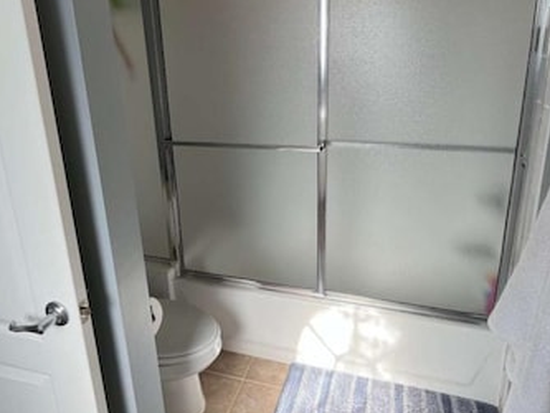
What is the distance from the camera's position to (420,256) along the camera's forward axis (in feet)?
6.60

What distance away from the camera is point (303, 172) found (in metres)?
2.00

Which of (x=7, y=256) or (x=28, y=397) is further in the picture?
(x=28, y=397)

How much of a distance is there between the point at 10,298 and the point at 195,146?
121 cm

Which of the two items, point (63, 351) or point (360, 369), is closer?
point (63, 351)

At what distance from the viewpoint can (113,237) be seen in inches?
41.1

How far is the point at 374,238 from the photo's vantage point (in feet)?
6.68

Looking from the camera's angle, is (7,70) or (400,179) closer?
(7,70)

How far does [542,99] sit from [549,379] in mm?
976

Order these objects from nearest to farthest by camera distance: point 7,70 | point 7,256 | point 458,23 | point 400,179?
1. point 7,70
2. point 7,256
3. point 458,23
4. point 400,179

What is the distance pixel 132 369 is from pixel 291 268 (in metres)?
1.11

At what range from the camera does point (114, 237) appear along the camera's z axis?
105 cm

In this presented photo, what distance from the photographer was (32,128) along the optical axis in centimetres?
82

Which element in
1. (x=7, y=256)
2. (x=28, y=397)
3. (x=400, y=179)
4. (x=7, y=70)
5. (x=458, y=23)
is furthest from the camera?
(x=400, y=179)

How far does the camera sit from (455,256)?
196 centimetres

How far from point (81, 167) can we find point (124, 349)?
0.50 meters

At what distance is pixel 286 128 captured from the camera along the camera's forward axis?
1932 mm

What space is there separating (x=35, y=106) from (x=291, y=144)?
1272 mm

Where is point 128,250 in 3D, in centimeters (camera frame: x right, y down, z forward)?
(-37, 10, 111)

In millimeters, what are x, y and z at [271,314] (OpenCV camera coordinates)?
(-27, 510, 2240)

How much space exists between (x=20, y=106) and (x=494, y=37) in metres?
1.54

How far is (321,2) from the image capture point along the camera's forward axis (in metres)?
1.67

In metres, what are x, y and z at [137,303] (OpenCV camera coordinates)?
(-0.37, 0.25, 1.19)
